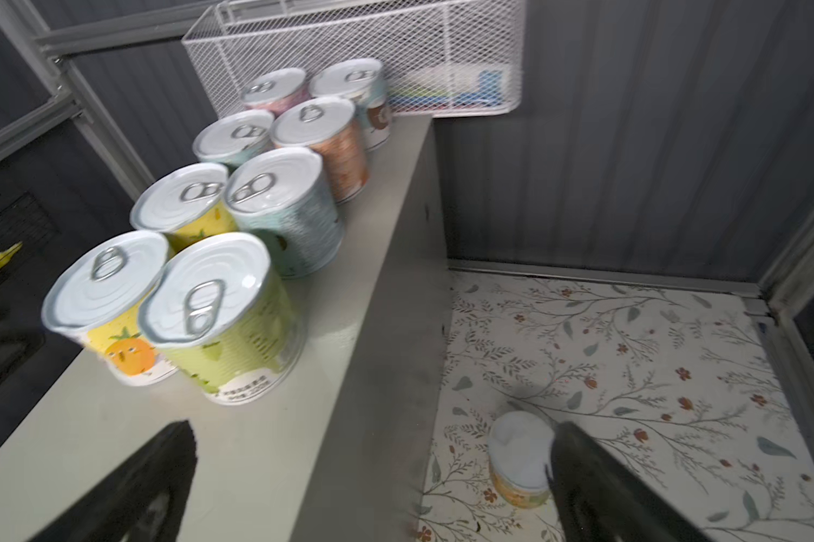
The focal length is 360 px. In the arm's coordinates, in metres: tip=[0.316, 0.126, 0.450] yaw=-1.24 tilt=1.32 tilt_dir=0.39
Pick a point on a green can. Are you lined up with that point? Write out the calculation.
Green can: pixel (221, 324)
Spot straight below the gripper: (414, 534)
Gap right in the picture ~ -0.082 m
Gap up in the picture ~ 0.070 m
Picture right, in the arm's axes = (cos(yaw), sin(yaw)) = (cos(-1.24), sin(-1.24)) = (0.325, -0.946)
Picture up, in the arm's axes = (-sin(yaw), cos(yaw)) = (0.946, 0.325)
Move = gap right * picture right + gap up * picture up = -0.082 * (0.325, -0.946) + 0.070 * (0.946, 0.325) = (0.040, 0.100) m
New position = tip + move = (0.316, 0.126) + (0.040, 0.100) = (0.356, 0.226) m
Distance to move = sqrt(0.040**2 + 0.100**2) = 0.108 m
Lined up (within 0.02 m)? 0.108 >= 0.02, so no
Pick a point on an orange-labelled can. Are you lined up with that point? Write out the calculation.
Orange-labelled can: pixel (519, 459)
Spot straight below the gripper: (414, 534)
Gap right in the picture ~ 0.092 m
Gap up in the picture ~ 0.106 m
Picture right, in the arm's axes = (cos(yaw), sin(yaw)) = (cos(-1.24), sin(-1.24)) = (0.325, -0.946)
Picture up, in the arm's axes = (-sin(yaw), cos(yaw)) = (0.946, 0.325)
Move = gap right * picture right + gap up * picture up = 0.092 * (0.325, -0.946) + 0.106 * (0.946, 0.325) = (0.130, -0.053) m
New position = tip + move = (0.316, 0.126) + (0.130, -0.053) = (0.446, 0.073) m
Distance to move = sqrt(0.130**2 + (-0.053)**2) = 0.140 m
Lined up (within 0.02 m)? 0.140 >= 0.02, so no
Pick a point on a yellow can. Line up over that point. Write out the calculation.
Yellow can: pixel (110, 313)
Spot straight below the gripper: (414, 534)
Gap right in the picture ~ -0.157 m
Gap up in the picture ~ 0.090 m
Picture right, in the arm's axes = (cos(yaw), sin(yaw)) = (cos(-1.24), sin(-1.24)) = (0.325, -0.946)
Picture up, in the arm's axes = (-sin(yaw), cos(yaw)) = (0.946, 0.325)
Move = gap right * picture right + gap up * picture up = -0.157 * (0.325, -0.946) + 0.090 * (0.946, 0.325) = (0.034, 0.178) m
New position = tip + move = (0.316, 0.126) + (0.034, 0.178) = (0.350, 0.304) m
Distance to move = sqrt(0.034**2 + 0.178**2) = 0.181 m
Already lined up (within 0.02 m)? 0.181 >= 0.02, so no
